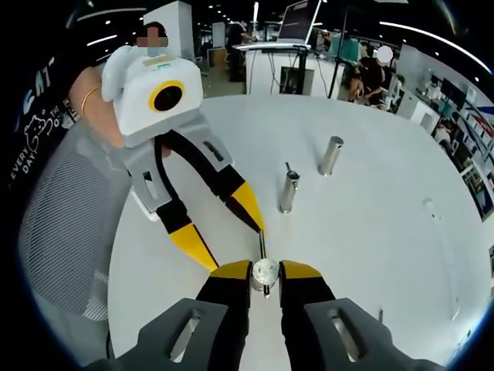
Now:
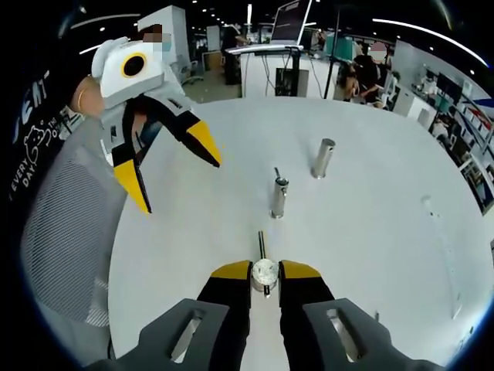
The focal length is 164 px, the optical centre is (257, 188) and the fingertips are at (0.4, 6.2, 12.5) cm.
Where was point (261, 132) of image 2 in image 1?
[267, 129]
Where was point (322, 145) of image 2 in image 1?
[330, 143]
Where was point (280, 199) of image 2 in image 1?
[290, 194]
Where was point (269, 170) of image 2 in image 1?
[277, 166]
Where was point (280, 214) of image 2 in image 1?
[288, 209]
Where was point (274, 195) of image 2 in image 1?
[284, 189]
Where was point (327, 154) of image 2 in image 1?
[335, 151]
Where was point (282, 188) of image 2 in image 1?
[294, 182]
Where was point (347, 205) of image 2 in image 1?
[353, 204]
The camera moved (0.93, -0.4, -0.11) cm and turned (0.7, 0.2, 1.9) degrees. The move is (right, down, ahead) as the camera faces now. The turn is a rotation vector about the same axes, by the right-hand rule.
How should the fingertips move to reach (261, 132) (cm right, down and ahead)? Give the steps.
Match in image 1: (267, 129)
Lens distortion: small
Without the rotation = (267, 129) rotated by (-0.7, -0.2, -1.9) degrees = (264, 131)
Parallax in x = 264 - 261 = 3 px, too small to triangulate
Depth ≈ 32.8 cm
Right of the camera ≈ 0.8 cm
Down from the camera ≈ -11.7 cm
Offset = (right, down, depth) - fingertips = (0.8, -11.7, 32.8) - (0.4, 6.2, 12.5) = (0.4, -17.9, 20.3) cm
Would the fingertips close on that exact spot? no
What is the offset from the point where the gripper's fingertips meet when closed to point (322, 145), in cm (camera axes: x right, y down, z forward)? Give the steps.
Match in image 1: (330, 143)
Lens distortion: small
Without the rotation = (330, 143) rotated by (-0.7, -0.2, -1.9) degrees = (328, 143)
Parallax in x = 328 - 322 = 6 px, too small to triangulate
Depth ≈ 20.6 cm
Right of the camera ≈ 8.9 cm
Down from the camera ≈ -5.8 cm
Offset = (right, down, depth) - fingertips = (8.9, -5.8, 20.6) - (0.4, 6.2, 12.5) = (8.5, -12.0, 8.1) cm
Would the fingertips close on that exact spot? no
